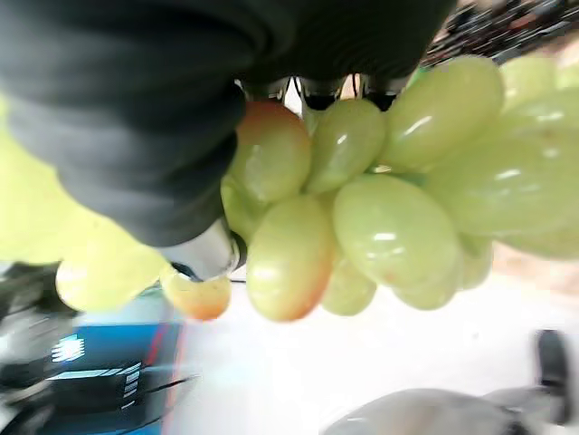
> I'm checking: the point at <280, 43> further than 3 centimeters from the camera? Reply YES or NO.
YES
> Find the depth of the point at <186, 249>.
approx. 8.0 centimeters
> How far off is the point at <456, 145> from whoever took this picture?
approx. 8.2 centimeters
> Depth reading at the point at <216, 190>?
approx. 7.2 centimeters
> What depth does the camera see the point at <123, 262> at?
approx. 11.4 centimeters
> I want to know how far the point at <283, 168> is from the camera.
approx. 8.7 centimeters
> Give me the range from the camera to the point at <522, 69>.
approx. 9.1 centimeters
